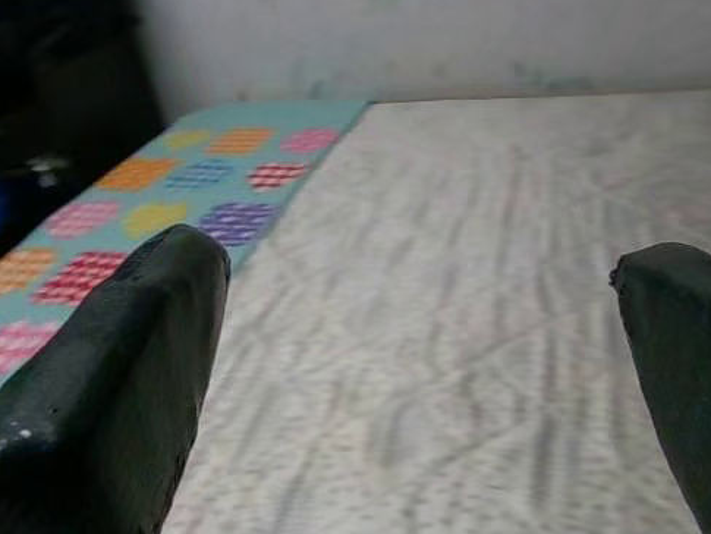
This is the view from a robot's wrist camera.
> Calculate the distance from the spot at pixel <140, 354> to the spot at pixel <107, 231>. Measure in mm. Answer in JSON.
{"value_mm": 1075}
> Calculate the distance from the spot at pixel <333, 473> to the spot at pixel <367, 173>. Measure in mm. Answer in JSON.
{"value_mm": 638}
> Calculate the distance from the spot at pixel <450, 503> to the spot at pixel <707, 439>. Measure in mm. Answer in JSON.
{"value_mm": 484}
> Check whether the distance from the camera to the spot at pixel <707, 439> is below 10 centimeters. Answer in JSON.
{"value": true}
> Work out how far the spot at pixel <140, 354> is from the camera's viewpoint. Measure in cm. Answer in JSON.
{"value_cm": 6.8}
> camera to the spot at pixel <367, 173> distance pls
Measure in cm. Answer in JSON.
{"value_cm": 109.4}
